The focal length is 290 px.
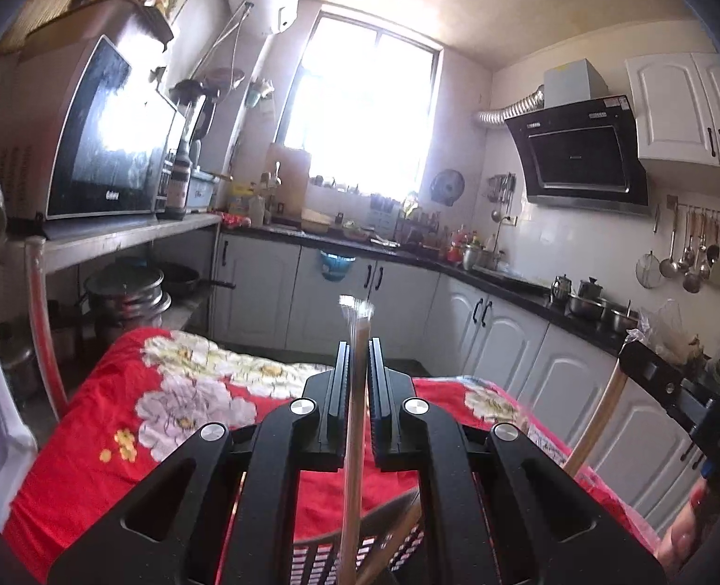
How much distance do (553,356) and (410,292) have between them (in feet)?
2.98

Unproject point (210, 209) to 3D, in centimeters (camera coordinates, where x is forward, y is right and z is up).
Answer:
(127.6, -75.4, 41.8)

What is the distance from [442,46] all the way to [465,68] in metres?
0.29

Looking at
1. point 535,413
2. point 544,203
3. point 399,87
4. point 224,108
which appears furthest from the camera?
point 399,87

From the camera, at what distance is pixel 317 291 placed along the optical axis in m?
1.48

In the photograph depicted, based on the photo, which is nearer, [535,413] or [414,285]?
[535,413]

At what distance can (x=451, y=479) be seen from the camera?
0.05m

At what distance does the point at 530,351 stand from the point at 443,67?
2344mm

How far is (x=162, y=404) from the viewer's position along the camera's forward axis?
0.29 m

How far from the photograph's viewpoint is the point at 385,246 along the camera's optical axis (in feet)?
5.83

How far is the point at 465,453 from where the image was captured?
5.9 centimetres

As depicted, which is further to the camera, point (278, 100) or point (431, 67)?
point (431, 67)

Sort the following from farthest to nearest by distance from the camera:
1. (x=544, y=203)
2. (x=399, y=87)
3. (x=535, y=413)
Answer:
(x=399, y=87) → (x=544, y=203) → (x=535, y=413)

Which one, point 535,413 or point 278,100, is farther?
point 278,100

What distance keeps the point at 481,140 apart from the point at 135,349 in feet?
8.62

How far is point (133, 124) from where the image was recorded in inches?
12.79

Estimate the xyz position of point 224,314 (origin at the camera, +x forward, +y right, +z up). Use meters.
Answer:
(1.394, -0.708, -0.121)

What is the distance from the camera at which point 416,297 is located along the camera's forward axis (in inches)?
65.14

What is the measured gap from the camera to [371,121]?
1909 millimetres

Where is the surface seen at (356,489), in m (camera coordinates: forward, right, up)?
(0.099, -0.001, -0.082)

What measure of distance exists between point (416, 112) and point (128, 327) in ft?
7.69

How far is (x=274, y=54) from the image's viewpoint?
1.46 m

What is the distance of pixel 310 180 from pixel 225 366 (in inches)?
67.30
